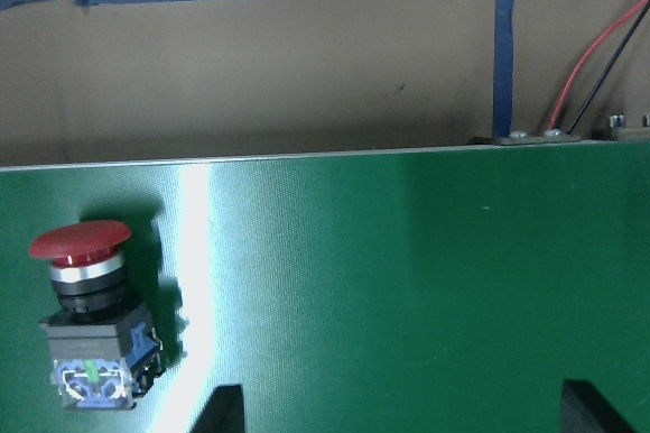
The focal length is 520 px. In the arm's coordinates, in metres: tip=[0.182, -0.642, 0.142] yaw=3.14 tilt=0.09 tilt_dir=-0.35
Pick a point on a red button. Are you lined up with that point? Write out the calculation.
Red button: pixel (87, 242)
Where the gripper would land: (402, 321)
Gap right in the image ≈ -0.131 m
Gap up in the image ≈ 0.041 m
Image right, in the arm's axes = (cos(yaw), sin(yaw)) = (cos(3.14), sin(3.14)) = (-1.000, 0.002)
Image up, in the arm's axes = (-sin(yaw), cos(yaw)) = (-0.002, -1.000)
Move = gap right × image right + gap up × image up = -0.131 × (-1.000, 0.002) + 0.041 × (-0.002, -1.000) = (0.131, -0.041) m
New position = tip + move = (0.182, -0.642) + (0.131, -0.041) = (0.313, -0.683) m
Length of the move = √(0.131² + (-0.041)²) = 0.137 m
Lined up (within 0.02 m)? 0.137 ≥ 0.02, so no
